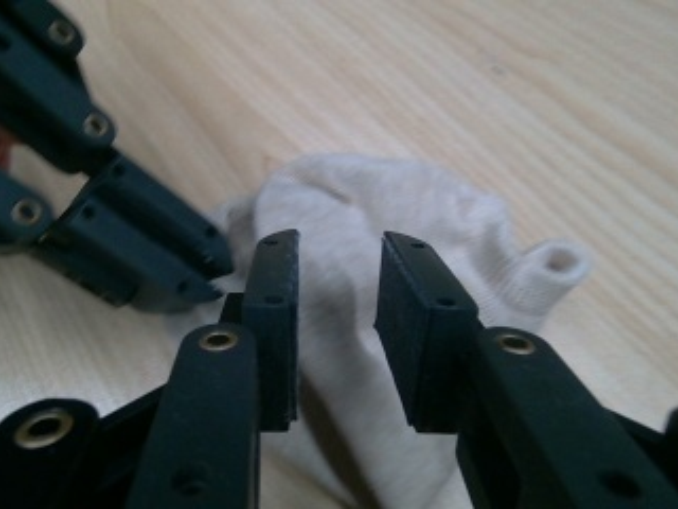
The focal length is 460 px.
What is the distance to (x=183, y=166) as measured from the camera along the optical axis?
156 mm

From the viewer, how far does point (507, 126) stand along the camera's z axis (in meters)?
0.181

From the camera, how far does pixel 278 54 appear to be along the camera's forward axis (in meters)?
0.191

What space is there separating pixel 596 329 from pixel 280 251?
0.340 ft

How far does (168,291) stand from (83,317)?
0.040 m

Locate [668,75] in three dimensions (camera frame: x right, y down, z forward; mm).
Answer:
(139, -76, 205)

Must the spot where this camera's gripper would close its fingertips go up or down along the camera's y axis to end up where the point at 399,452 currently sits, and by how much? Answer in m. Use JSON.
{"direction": "down", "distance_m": 0.033}

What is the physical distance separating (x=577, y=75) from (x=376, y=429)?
0.179 metres

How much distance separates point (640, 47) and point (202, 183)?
202 millimetres

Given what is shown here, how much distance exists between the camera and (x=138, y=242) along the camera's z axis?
10.1cm

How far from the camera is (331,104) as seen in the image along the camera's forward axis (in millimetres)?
178

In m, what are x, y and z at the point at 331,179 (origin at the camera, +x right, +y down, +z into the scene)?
(-0.002, -0.019, 0.116)

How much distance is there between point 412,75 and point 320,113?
1.76 inches

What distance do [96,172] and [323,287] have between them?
6.1 centimetres

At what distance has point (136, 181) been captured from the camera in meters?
0.107

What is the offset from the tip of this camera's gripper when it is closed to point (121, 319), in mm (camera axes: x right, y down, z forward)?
(-61, 12, 14)

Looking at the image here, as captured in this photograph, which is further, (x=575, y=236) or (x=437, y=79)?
(x=437, y=79)

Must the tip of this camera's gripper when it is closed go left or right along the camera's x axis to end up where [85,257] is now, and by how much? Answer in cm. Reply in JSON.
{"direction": "left", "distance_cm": 5.7}

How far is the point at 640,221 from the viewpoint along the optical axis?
162 millimetres

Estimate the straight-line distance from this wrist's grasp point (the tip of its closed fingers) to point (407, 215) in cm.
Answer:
2.4

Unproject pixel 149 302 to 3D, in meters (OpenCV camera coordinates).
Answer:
(-0.047, 0.012, 0.111)

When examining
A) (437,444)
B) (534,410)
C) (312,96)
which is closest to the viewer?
(534,410)

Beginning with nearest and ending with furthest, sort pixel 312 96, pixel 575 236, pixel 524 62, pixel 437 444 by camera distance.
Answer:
1. pixel 437 444
2. pixel 575 236
3. pixel 312 96
4. pixel 524 62

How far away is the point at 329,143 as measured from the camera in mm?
168

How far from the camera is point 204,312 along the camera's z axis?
0.126 meters

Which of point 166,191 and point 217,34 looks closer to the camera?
point 166,191

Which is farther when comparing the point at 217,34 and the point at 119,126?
the point at 217,34
